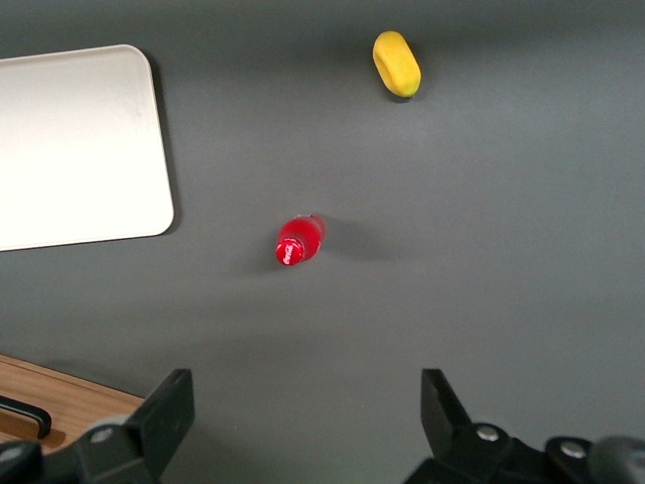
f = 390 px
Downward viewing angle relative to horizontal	80 degrees
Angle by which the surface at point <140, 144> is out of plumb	88 degrees
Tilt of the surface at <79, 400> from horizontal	89 degrees
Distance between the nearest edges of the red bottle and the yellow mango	7.6 in
